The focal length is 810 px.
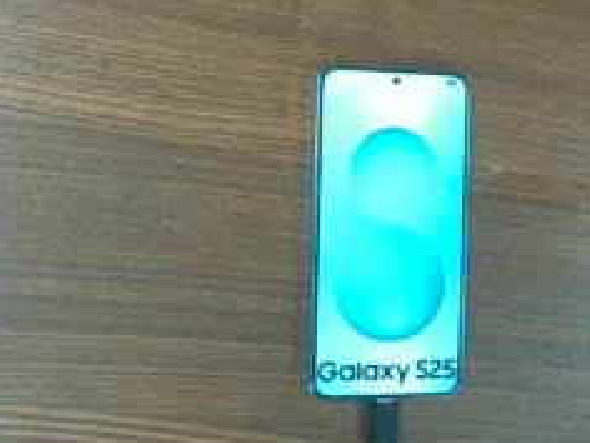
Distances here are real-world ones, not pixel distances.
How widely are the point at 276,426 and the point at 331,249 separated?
8.2 centimetres

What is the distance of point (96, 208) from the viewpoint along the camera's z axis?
1.110 ft

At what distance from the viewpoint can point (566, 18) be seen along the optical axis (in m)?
0.379

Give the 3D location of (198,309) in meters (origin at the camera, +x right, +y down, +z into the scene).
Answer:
(-0.041, 0.037, 0.349)

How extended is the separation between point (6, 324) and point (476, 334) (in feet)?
0.676

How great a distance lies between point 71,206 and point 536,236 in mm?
211

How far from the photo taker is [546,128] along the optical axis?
379mm

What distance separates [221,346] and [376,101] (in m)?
0.126

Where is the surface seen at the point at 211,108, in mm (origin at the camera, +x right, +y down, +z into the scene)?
(-35, -48, 346)

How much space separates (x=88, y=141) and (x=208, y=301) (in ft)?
0.274

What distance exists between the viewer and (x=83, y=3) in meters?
0.334

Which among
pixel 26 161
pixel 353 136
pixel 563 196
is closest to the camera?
pixel 26 161

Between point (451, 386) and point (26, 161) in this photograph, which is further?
point (451, 386)

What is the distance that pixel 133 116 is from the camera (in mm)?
340

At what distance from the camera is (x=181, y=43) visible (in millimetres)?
343

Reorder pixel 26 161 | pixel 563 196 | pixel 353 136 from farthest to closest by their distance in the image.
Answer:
pixel 563 196 > pixel 353 136 > pixel 26 161

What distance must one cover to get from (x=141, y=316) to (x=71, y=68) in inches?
4.19

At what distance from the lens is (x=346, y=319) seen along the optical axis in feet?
1.168

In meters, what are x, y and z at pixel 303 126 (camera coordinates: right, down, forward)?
(0.004, -0.042, 0.355)

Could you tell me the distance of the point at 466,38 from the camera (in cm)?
36.9

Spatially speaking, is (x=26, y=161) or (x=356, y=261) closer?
(x=26, y=161)

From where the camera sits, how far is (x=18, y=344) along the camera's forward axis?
1.097ft
